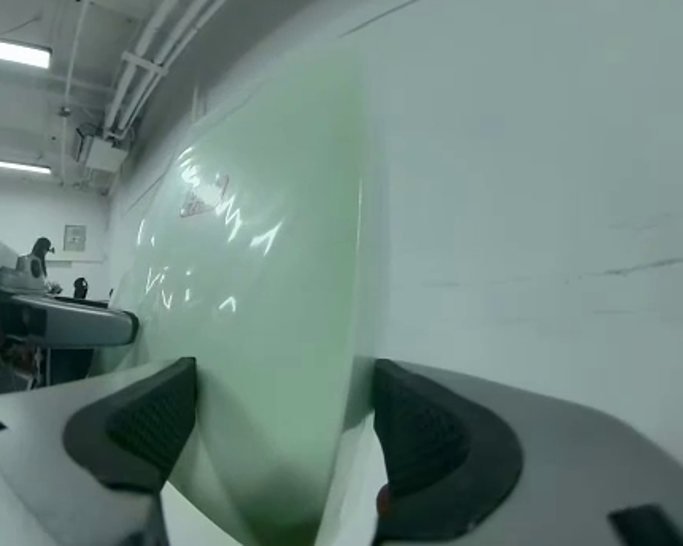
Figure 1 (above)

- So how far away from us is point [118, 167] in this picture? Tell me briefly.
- The depth is 2.36 meters.
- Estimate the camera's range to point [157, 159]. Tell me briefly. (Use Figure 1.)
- Roughly 1.82 meters from the viewpoint.
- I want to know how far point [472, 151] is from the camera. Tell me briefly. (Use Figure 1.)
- Around 0.64 meters.
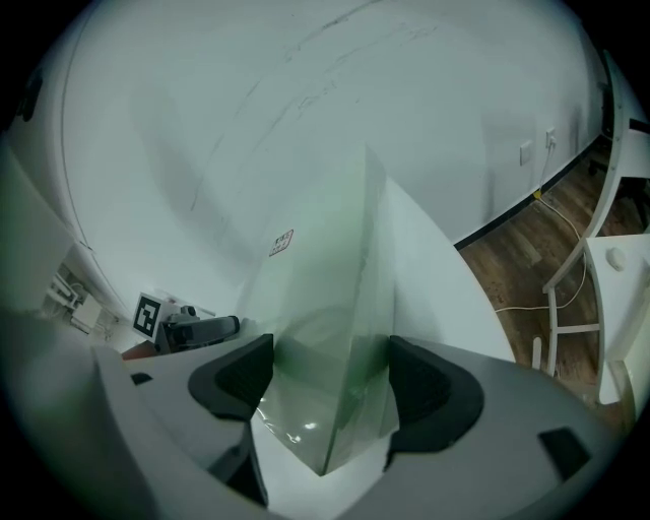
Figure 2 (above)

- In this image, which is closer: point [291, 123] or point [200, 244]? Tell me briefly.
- Going with point [291, 123].
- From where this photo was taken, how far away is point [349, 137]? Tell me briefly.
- 0.36 meters or so.
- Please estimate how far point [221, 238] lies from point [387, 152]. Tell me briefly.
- 0.72 meters
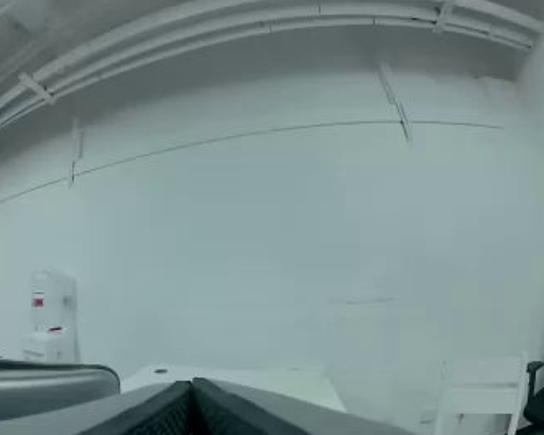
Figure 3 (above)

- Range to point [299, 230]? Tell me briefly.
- About 1.47 meters from the camera.
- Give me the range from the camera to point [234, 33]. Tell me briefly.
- The depth is 1.45 meters.
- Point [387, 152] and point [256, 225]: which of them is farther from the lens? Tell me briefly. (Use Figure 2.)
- It would be point [256, 225].
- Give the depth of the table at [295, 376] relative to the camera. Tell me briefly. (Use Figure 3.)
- It's roughly 1.00 meters from the lens.
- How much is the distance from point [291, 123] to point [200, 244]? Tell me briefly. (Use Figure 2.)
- approx 0.66 meters
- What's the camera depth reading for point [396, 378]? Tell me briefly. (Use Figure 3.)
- About 1.25 meters.
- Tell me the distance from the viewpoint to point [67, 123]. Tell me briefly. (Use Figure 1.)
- Roughly 1.32 meters.
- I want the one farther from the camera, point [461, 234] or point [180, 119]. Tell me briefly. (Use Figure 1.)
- Point [180, 119] sits farther back.
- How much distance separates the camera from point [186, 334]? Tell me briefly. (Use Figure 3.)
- It's 1.31 meters away.
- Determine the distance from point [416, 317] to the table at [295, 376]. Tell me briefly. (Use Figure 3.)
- That's roughly 0.80 meters.
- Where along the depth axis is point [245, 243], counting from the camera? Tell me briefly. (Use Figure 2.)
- Maybe 0.64 meters.
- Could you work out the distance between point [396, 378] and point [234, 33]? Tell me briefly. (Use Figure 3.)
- My estimate is 2.26 meters.
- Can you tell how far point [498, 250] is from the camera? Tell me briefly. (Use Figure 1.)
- 0.64 meters, roughly.
